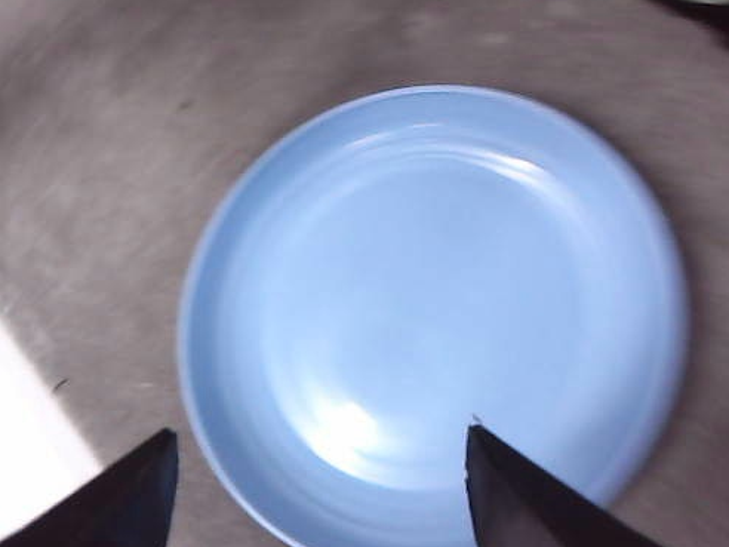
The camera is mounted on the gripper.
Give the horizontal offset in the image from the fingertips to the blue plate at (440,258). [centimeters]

Right by 5.2 centimeters.

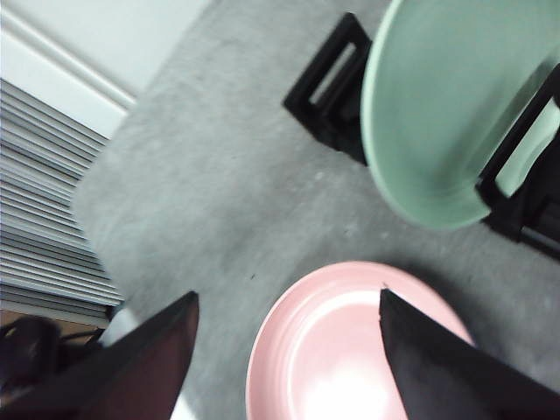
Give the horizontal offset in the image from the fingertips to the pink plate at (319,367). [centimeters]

Right by 2.9 centimeters.

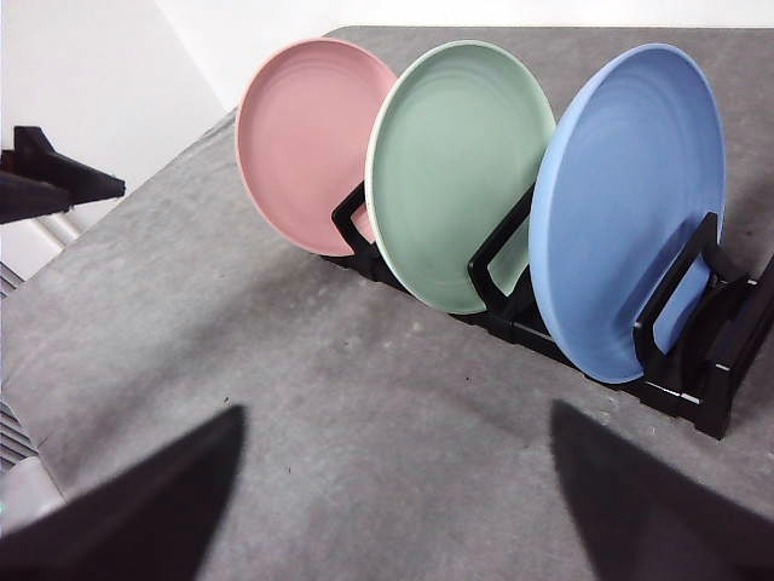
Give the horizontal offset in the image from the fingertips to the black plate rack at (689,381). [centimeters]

Right by 18.4 centimeters.

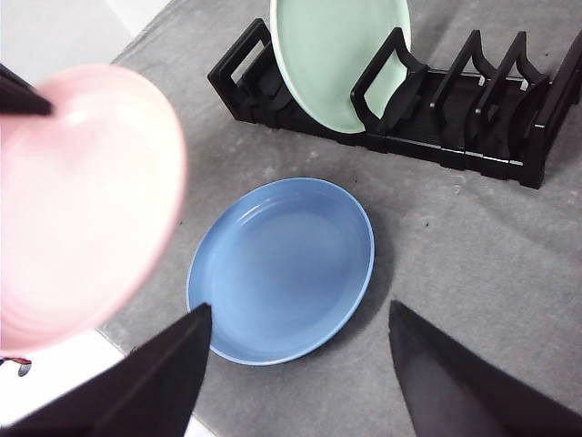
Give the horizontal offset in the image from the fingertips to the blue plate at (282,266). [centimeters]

Left by 1.7 centimeters.

